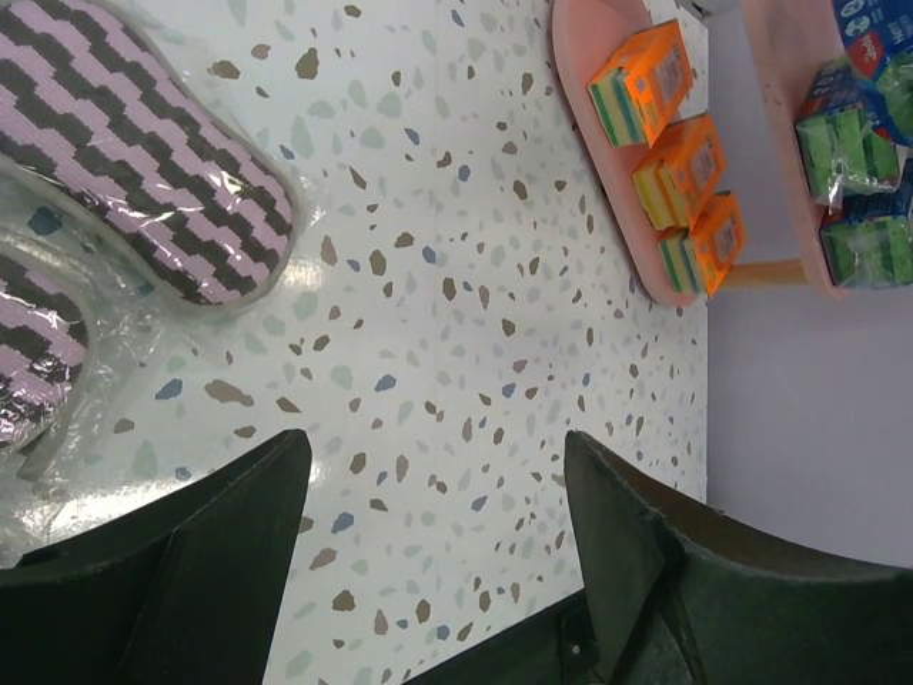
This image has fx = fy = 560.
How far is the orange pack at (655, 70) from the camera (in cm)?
56.7
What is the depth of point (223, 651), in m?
0.093
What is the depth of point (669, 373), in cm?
71.5
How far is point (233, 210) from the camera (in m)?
0.279
